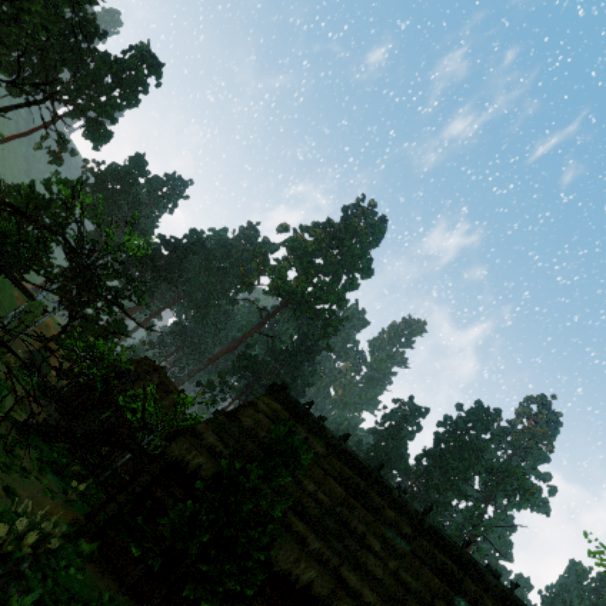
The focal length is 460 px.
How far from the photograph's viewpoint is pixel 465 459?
68862mm

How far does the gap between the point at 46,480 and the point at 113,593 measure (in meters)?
4.31

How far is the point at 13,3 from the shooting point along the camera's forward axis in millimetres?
48565

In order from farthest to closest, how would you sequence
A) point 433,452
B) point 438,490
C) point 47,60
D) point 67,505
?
point 433,452 > point 438,490 > point 47,60 > point 67,505

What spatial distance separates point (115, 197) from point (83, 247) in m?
32.6

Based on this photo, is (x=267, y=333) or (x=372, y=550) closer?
(x=372, y=550)

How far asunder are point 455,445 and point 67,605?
7071cm

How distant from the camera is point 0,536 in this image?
8.86m

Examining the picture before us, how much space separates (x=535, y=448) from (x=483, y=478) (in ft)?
45.3

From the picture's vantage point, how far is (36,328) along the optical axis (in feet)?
174

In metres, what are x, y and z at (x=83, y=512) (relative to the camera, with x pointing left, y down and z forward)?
(6.71, 6.45, 13.43)

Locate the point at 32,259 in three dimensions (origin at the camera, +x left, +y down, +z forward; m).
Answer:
(21.66, -3.31, 37.25)

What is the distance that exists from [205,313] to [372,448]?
34.9m

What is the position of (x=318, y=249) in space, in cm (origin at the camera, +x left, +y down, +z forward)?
(-250, -820, 7455)

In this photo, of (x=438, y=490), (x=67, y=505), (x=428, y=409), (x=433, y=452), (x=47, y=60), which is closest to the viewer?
(x=67, y=505)

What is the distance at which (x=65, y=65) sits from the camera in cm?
5547

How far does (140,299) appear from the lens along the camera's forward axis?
40641 mm

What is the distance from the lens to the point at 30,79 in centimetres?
5355

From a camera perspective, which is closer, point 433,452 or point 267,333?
point 433,452

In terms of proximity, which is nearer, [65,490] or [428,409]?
[65,490]

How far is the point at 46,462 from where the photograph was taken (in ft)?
46.6

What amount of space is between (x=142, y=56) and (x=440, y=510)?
77.6 m

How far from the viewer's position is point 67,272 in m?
37.7
